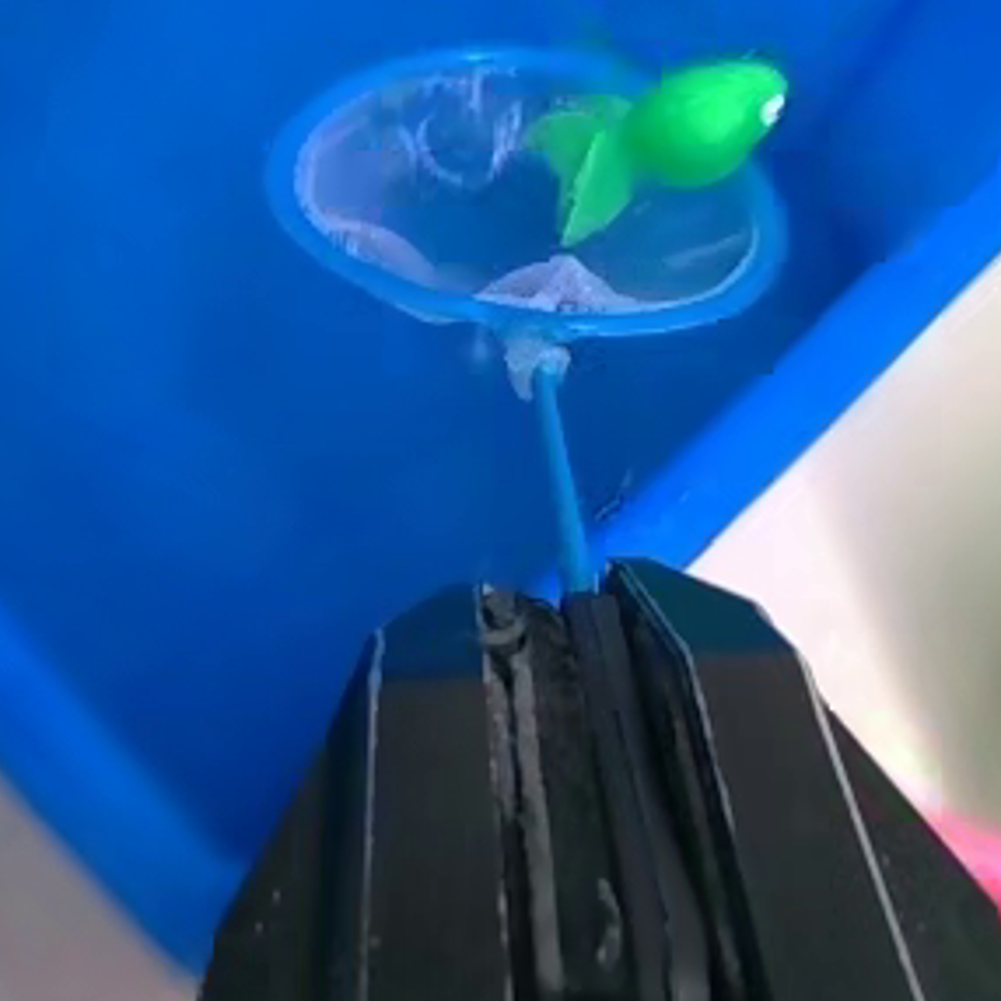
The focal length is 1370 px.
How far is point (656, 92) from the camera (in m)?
0.194
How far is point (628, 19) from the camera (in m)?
0.234
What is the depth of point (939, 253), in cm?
16.7
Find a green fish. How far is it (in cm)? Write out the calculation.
Pixel: (691, 131)
Edges: (561, 179), (785, 99)
Span in pixels = sqrt((785 - 561)**2 + (179 - 99)**2) = 238 px
Real span ~ 3.4 cm
Distance = focal length * real span / span in pixels = 1370 * 3.4 / 238 = 19.6 cm
